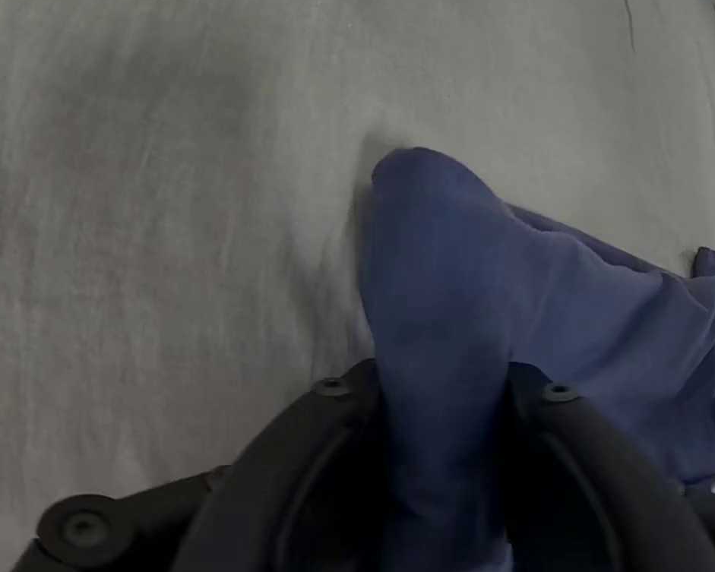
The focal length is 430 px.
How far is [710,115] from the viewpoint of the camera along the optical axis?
354 millimetres

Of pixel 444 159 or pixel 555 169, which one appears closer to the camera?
pixel 444 159

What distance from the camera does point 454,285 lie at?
0.103 meters

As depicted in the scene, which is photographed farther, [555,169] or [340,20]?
[555,169]

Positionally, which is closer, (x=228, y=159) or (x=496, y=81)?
(x=228, y=159)

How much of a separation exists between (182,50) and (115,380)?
77 mm

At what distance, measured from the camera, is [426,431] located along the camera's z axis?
0.320 feet

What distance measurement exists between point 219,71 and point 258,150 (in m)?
0.023

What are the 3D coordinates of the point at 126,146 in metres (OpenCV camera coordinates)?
(-0.052, -0.027, 0.086)

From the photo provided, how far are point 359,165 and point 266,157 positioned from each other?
0.027 metres

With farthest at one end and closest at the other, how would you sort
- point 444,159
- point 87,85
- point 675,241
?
point 675,241, point 444,159, point 87,85

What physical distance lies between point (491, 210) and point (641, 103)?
23.5 cm

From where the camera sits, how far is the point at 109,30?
0.082 metres

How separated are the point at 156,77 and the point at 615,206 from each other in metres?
0.212

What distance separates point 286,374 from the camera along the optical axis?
0.102 metres

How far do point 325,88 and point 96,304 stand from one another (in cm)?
8.1

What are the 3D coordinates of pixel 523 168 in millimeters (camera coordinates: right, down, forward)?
(64, -45, 155)

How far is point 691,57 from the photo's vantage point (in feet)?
1.163

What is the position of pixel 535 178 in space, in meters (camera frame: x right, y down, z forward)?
(0.071, -0.042, 0.159)

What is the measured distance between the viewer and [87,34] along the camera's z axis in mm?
80

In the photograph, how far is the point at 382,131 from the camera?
12.2 cm

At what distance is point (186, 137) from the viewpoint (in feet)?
0.304

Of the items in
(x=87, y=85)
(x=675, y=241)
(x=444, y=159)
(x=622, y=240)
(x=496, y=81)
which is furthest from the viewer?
(x=675, y=241)
